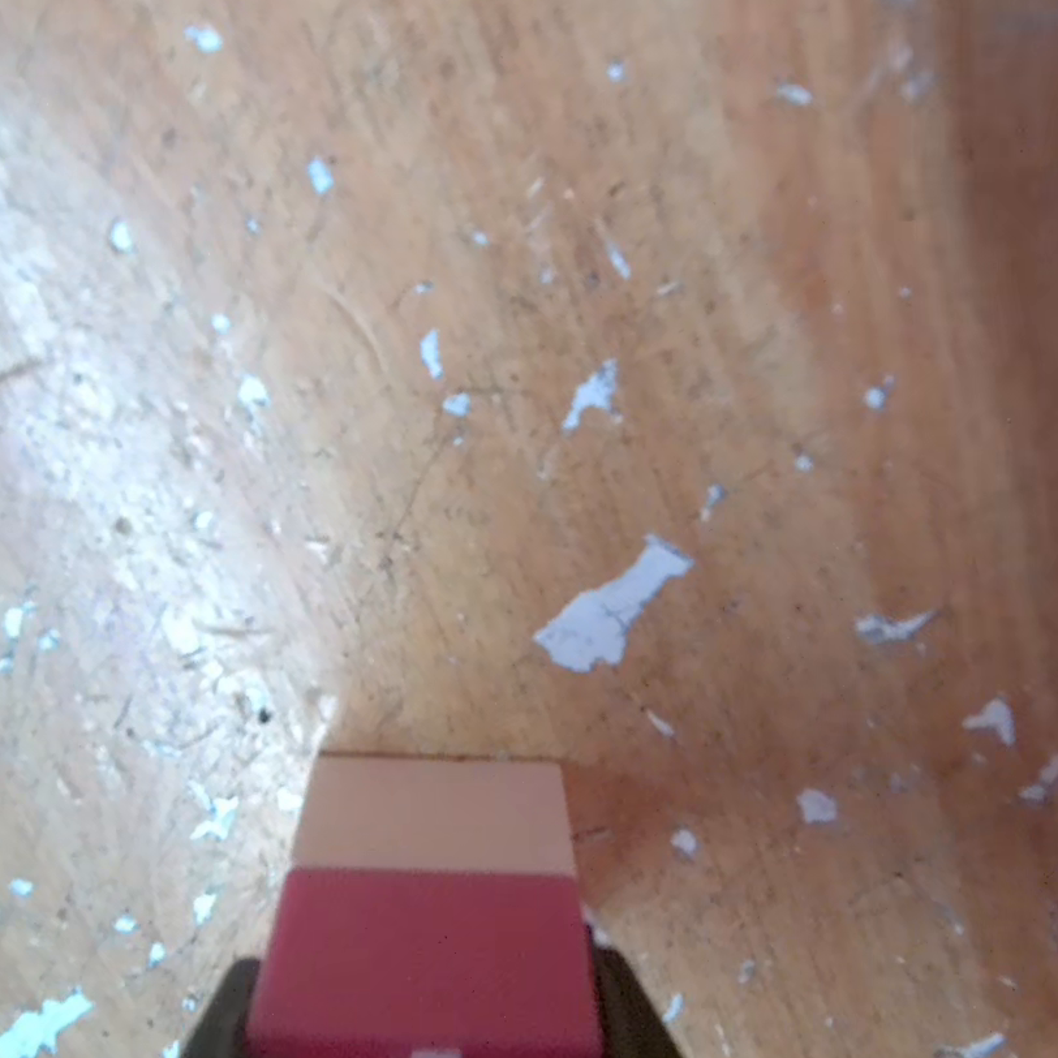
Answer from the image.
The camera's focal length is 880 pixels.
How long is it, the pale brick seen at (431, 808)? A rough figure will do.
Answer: Around 3 cm
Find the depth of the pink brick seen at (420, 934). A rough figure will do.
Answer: Around 8 cm
